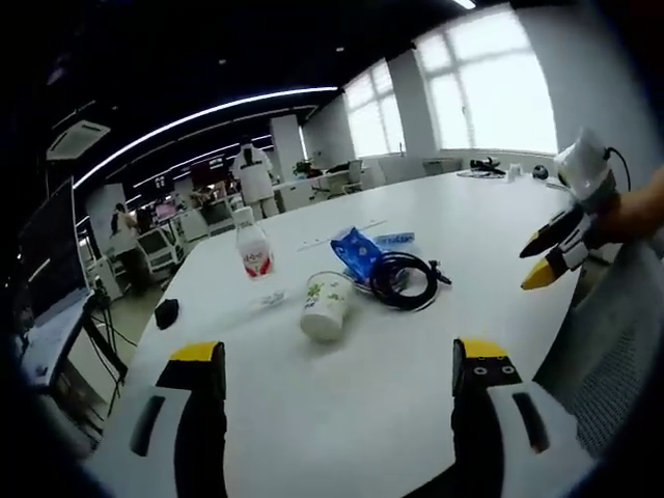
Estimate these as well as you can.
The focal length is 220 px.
When the upright plastic bottle located at column 253, row 249 and the paper cup located at column 325, row 308 are compared by camera distance, the farther is the upright plastic bottle.
Comparing the blue snack packet located at column 358, row 251 and the white desk located at column 343, row 405, the more distant object is the blue snack packet.
As for the computer mouse located at column 166, row 313 and point column 280, row 216, the farther away is point column 280, row 216.
